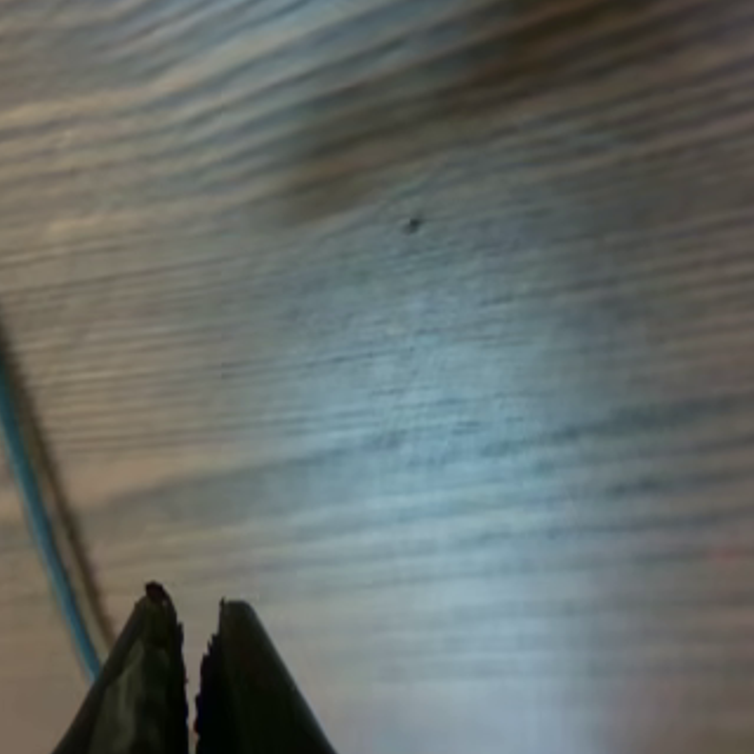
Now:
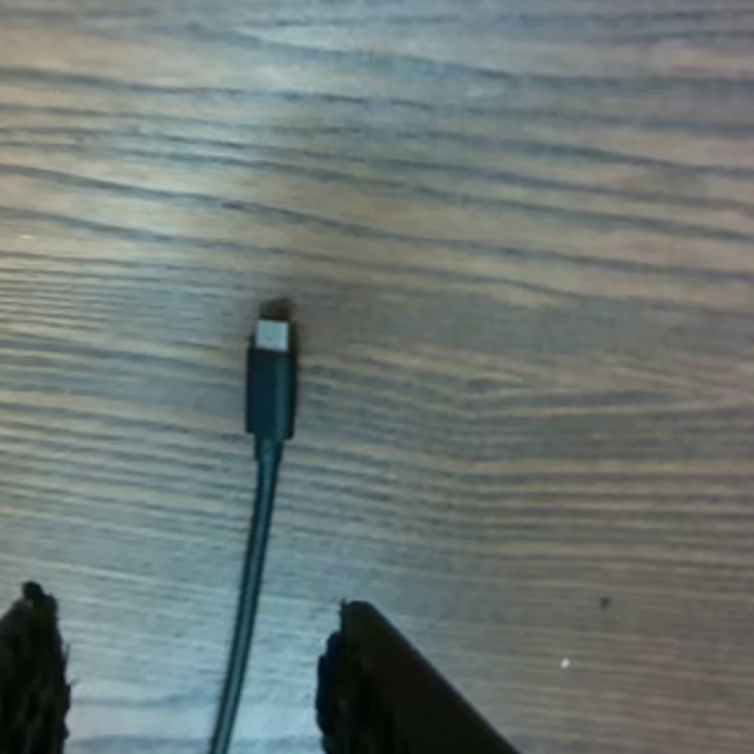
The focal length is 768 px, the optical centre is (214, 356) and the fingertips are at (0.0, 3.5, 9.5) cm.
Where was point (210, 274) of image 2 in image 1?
out of view
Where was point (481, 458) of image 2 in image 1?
[154, 71]
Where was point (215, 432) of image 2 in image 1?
out of view
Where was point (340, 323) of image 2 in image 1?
out of view
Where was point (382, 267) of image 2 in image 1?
out of view
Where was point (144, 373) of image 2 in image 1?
out of view
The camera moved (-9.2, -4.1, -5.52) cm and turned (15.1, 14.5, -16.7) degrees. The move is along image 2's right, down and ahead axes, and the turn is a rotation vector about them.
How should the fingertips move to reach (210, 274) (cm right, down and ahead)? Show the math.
Match in image 1: out of view, so can't triangulate
Estimated depth ≈ 17.5 cm
Right of the camera = (x - centre x) × depth / focal length = (210 - 214) × 17.5 / 768 = -0.1 cm
Down from the camera = (y - centre y) × depth / focal length = (274 - 356) × 17.5 / 768 = -1.9 cm
From the fingertips = (right, down, depth) - fingertips = (-0.1, -1.9, 17.5) - (0.0, 3.5, 9.5) = (-0.1, -5.4, 8.0) cm
Between the fingers? no
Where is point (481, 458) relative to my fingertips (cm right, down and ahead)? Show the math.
Match in image 1: (154, 71)
Lens distortion: small
With the camera's turn undone = (154, 71) rotated by (-15.1, -14.5, 16.7) degrees = (18, 244)
Parallax in x = 18 - 481 = -463 px
Pixels from centre = 18 - 214 = -196 px
Depth = (focal length × move right - pixels from centre × move ahead) / parallax = (768 × (-9.2) - (-196) × (-5.52)) / (-463) = (-7065.6 - 1081.92) / (-463) = -8147.52 / (-463) = 17.6 cm
Right of the camera = (x - centre x) × depth / focal length = (481 - 214) × 17.6 / 768 = 6.1 cm
Down from the camera = (y - centre y) × depth / focal length = (458 - 356) × 17.6 / 768 = 2.3 cm
From the fingertips = (right, down, depth) - fingertips = (6.1, 2.3, 17.6) - (0.0, 3.5, 9.5) = (6.1, -1.2, 8.1) cm
Between the fingers? no
